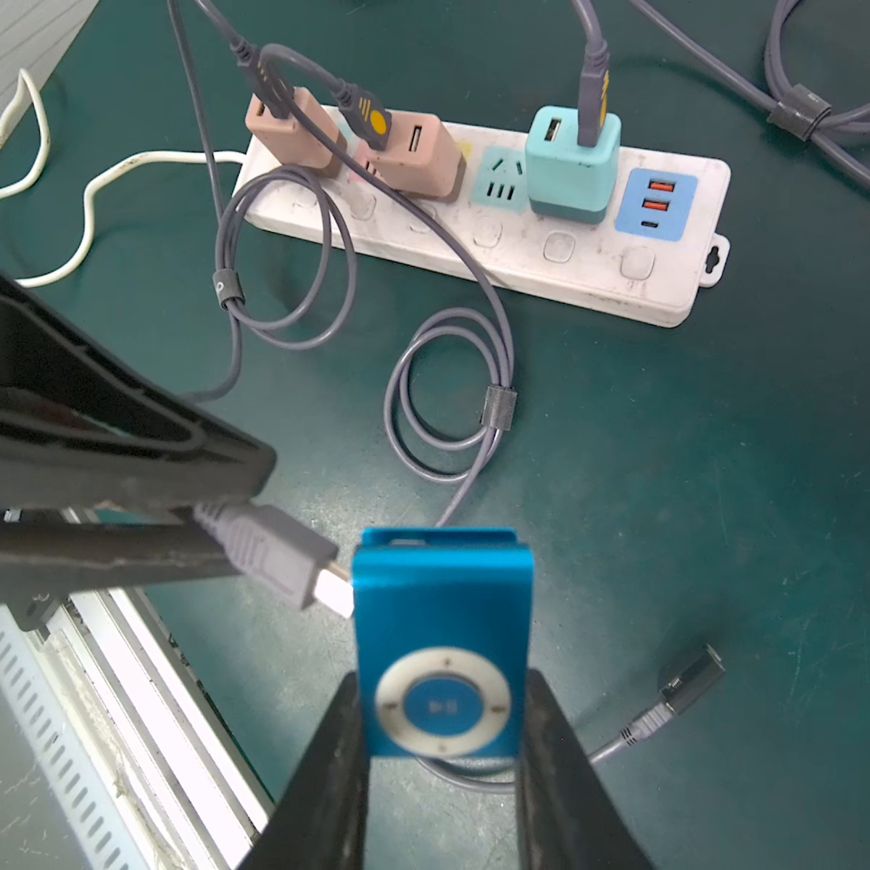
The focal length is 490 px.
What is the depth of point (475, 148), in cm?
29.1
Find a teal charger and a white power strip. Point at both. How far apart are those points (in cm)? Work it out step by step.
Teal charger: at (570, 173), depth ≈ 23.3 cm
White power strip: at (609, 270), depth ≈ 26.0 cm
Offset across the image ≈ 4.5 cm
Depth offset = 26.0 - 23.3 = 2.7 cm
Total distance = √(offset across the image² + depth offset²) = √(4.5² + 2.7²) = 5.2 cm
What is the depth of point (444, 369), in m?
0.311
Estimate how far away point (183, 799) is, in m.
0.322
